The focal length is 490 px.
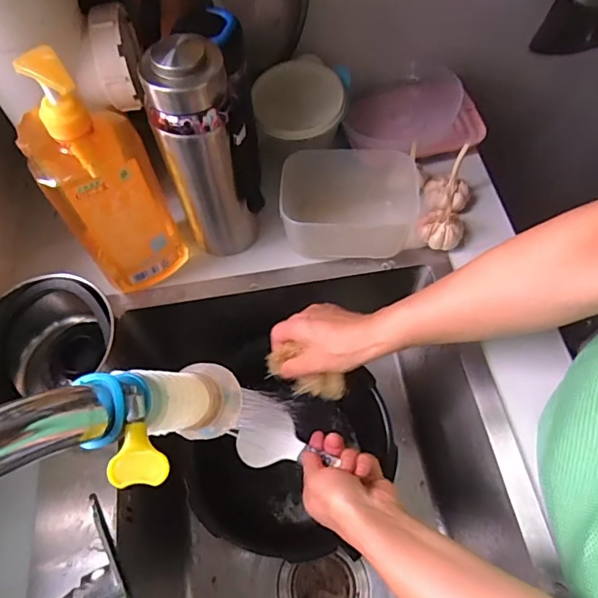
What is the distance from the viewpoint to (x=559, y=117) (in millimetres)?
860

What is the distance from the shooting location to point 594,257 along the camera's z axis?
33.9 cm

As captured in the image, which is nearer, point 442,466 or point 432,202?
point 432,202

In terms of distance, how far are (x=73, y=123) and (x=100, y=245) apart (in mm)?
129

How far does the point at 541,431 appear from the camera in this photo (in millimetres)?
464

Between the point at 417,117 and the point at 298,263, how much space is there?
25.1cm

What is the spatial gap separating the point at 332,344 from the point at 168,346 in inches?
8.46

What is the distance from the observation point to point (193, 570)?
60.8 cm

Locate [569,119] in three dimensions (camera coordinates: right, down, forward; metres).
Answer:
(0.470, -0.313, 0.863)

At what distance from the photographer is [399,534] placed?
0.363 metres

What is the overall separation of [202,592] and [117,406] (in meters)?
0.510

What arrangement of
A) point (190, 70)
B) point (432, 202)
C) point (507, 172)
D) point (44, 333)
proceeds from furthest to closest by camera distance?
point (507, 172)
point (432, 202)
point (44, 333)
point (190, 70)

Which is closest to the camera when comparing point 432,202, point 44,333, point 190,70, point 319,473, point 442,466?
point 190,70

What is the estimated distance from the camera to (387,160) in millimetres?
577

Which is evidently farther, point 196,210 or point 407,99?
point 407,99

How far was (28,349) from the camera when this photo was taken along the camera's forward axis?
484mm

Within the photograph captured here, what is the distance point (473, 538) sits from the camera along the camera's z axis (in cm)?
58.6

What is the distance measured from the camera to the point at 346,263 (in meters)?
0.566

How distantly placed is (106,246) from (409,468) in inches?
18.64

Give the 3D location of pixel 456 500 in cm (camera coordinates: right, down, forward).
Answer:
(19.6, 25.1, 62.2)

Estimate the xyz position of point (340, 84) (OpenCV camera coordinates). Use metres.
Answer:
(0.048, -0.252, 0.578)

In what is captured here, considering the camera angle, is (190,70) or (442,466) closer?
(190,70)

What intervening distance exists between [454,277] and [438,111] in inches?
12.78
